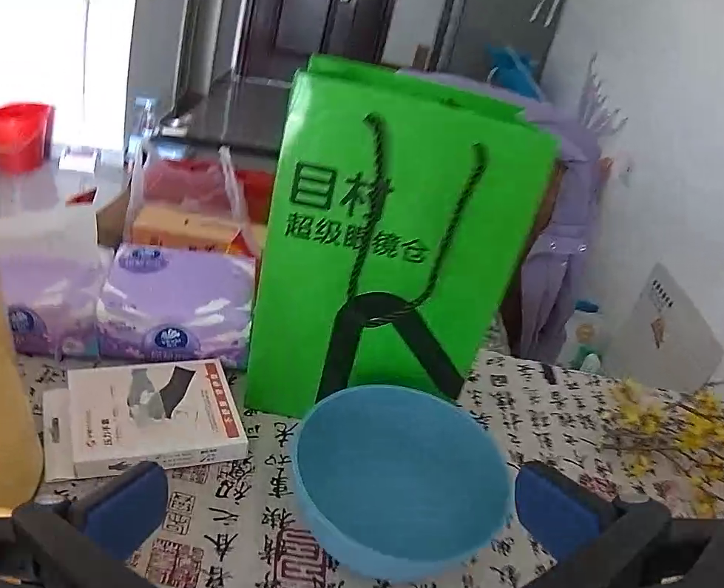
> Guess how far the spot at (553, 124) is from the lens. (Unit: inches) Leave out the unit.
38.2
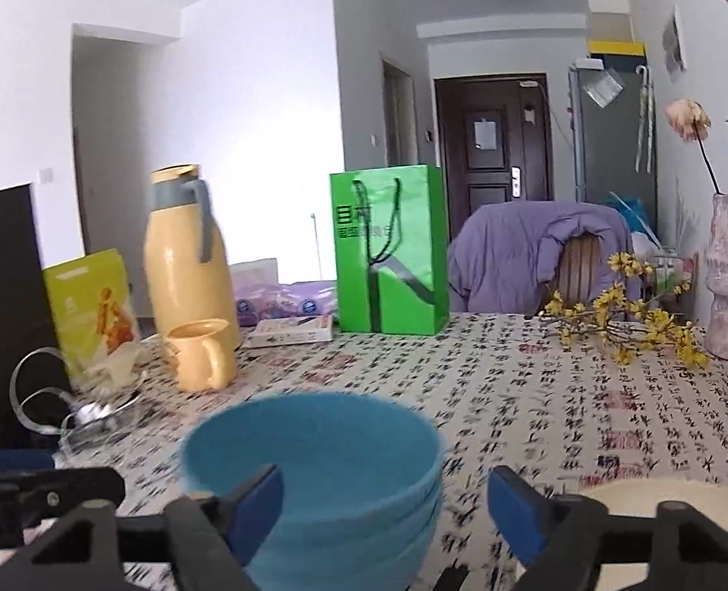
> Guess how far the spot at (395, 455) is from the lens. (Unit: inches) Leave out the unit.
11.4
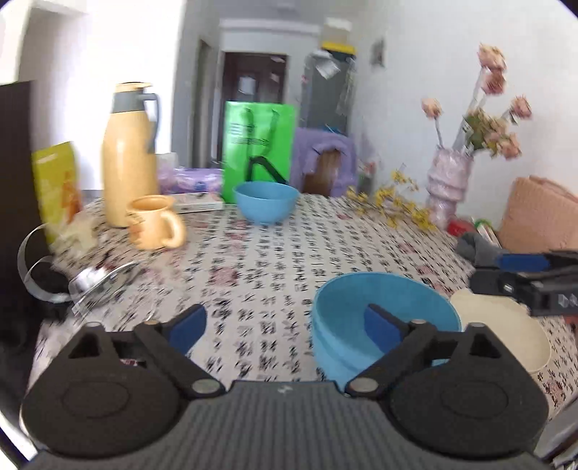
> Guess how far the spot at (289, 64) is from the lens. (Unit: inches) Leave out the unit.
156.5
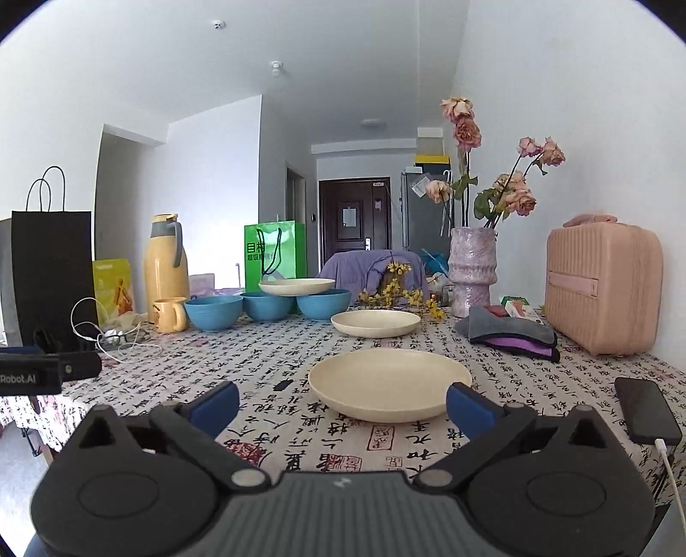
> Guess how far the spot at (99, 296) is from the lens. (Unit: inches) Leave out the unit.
26.3
